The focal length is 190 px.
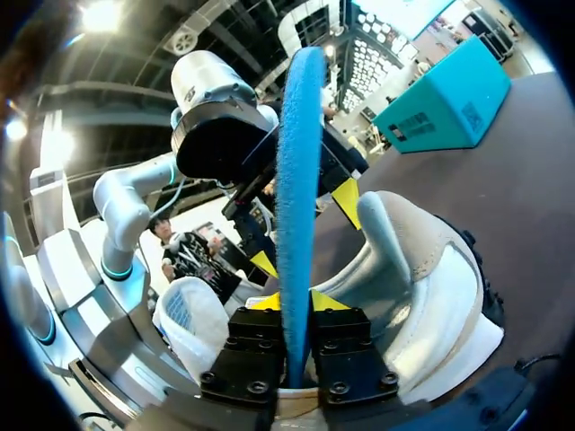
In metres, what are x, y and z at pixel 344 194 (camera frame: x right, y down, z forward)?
(0.034, -0.020, 0.140)

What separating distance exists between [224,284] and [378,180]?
1334 mm

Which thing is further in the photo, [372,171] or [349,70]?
[349,70]

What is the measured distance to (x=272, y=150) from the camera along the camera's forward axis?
0.163m

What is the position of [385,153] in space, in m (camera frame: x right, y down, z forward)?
(0.366, -0.290, 0.715)

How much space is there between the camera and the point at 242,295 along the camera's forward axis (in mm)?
1414

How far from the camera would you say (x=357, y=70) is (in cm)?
491.4

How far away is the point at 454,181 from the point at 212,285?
1.508 m

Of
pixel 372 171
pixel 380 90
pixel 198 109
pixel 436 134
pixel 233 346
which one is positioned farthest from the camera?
pixel 380 90

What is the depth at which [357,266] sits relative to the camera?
0.115 m

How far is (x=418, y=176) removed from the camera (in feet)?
1.051

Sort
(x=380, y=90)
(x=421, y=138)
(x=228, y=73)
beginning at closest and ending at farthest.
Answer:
(x=228, y=73) < (x=421, y=138) < (x=380, y=90)

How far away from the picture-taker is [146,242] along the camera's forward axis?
2372 millimetres

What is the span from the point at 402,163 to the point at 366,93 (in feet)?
22.133

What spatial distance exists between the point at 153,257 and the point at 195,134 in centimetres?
321.4

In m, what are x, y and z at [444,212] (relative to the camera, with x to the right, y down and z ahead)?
(0.182, -0.011, 0.189)

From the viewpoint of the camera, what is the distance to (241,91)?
0.573 feet

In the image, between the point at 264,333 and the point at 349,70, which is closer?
the point at 264,333

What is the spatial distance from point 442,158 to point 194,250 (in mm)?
1585

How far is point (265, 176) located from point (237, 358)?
0.506 ft

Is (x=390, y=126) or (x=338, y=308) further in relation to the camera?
(x=390, y=126)

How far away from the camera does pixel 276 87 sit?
5.059 meters

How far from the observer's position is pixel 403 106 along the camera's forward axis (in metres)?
0.297
